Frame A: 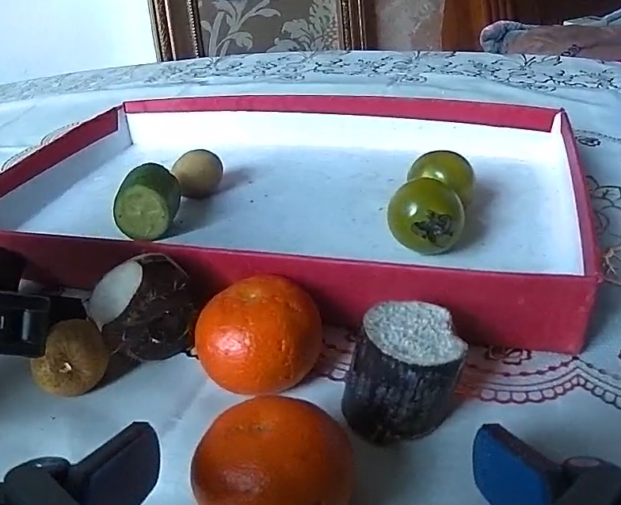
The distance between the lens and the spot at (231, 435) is 143 millimetres.
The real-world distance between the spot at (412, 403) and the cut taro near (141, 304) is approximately 98 millimetres.
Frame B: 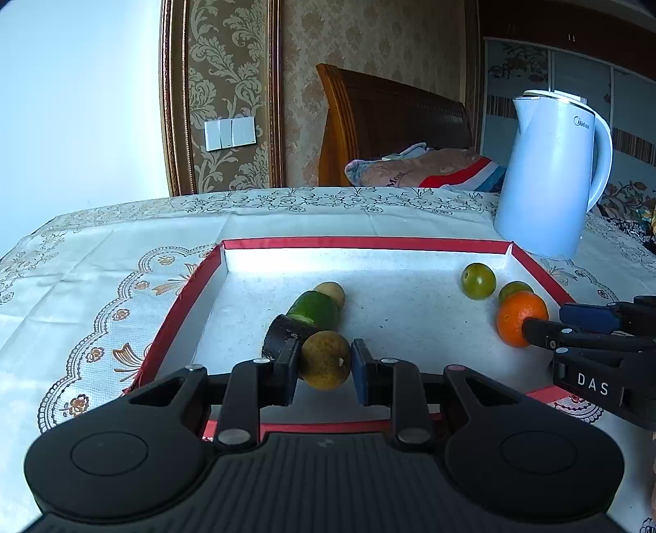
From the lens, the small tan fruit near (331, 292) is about 233 millimetres away.
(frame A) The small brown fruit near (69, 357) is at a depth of 201 millimetres.
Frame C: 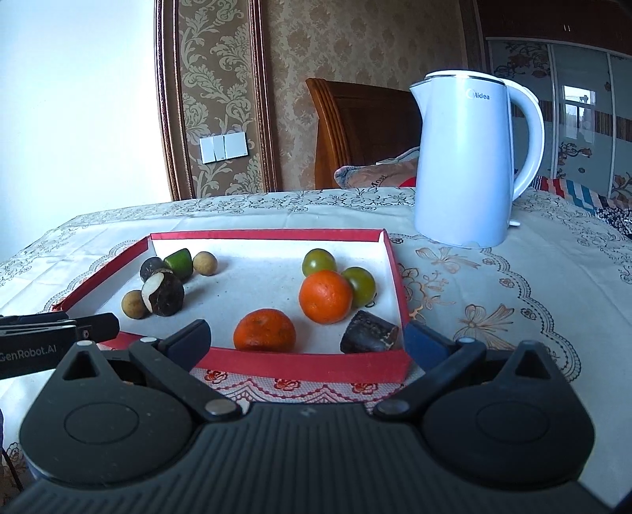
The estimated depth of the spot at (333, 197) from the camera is 584 millimetres.
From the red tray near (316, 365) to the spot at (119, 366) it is 121 millimetres.
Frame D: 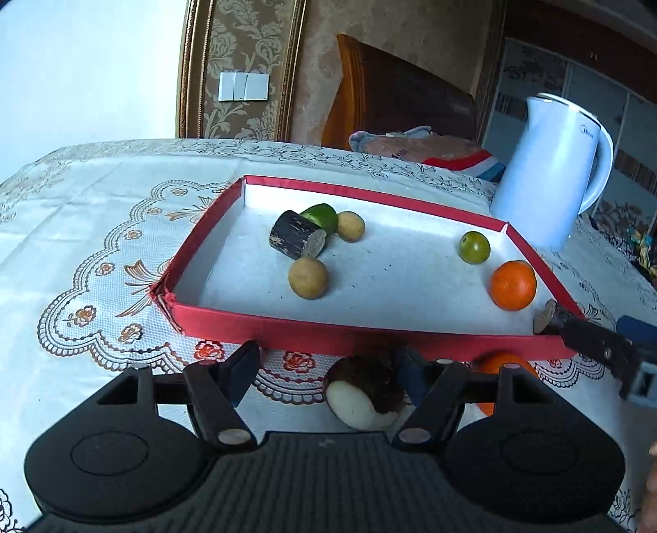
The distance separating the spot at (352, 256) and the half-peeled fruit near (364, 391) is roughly 153 millimetres.
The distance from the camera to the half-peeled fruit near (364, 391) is 130 millimetres.
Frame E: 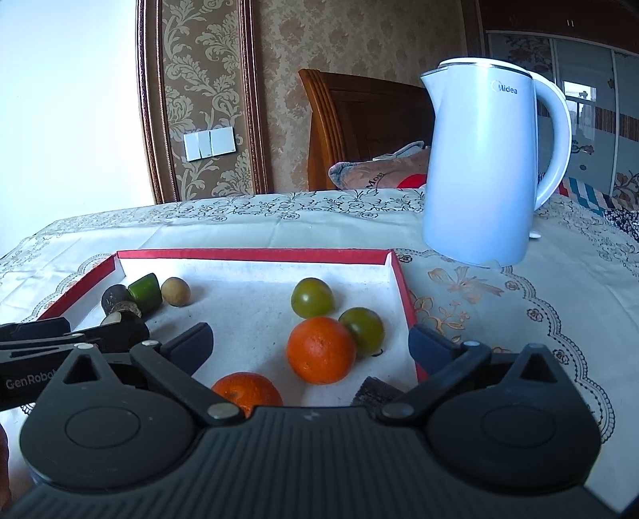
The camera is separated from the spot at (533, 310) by 216 millimetres.
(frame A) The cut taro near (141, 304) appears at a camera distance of 199 millimetres.
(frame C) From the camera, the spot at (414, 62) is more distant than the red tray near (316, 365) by 1398 millimetres.
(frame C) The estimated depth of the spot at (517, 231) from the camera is 376 millimetres.
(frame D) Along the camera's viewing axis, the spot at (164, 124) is 692 millimetres out.
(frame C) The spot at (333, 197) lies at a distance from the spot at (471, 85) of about 353 millimetres.
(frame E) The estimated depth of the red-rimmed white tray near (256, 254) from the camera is 287 millimetres.
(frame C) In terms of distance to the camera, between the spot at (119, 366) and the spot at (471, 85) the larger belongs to the spot at (471, 85).
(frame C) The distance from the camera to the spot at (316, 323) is 240 millimetres.
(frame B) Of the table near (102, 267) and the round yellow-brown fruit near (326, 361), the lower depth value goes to the round yellow-brown fruit.
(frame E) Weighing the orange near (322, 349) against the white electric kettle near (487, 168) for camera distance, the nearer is the orange.
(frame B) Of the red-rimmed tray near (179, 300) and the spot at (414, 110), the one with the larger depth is the spot at (414, 110).
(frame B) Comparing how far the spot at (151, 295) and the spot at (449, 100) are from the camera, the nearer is the spot at (151, 295).
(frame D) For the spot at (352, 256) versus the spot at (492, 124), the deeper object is the spot at (492, 124).
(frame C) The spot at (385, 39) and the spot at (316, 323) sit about 1760 millimetres from each other.
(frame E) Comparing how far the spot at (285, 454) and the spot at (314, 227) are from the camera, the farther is the spot at (314, 227).
